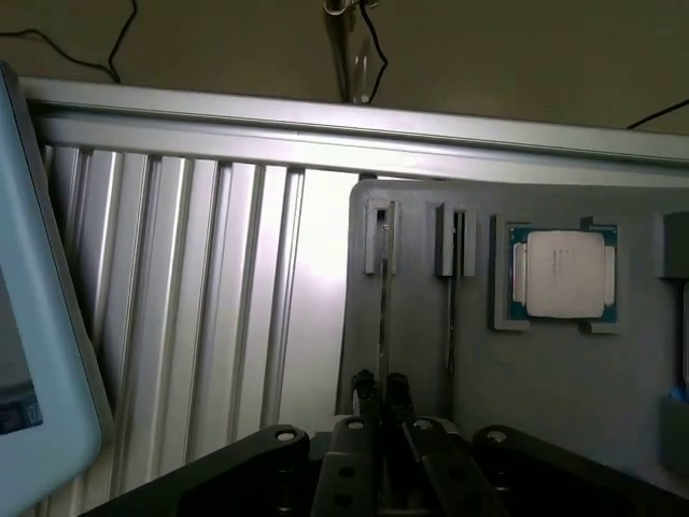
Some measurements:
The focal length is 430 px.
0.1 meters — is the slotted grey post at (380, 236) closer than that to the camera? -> No.
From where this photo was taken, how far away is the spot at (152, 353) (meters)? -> 0.229 meters.
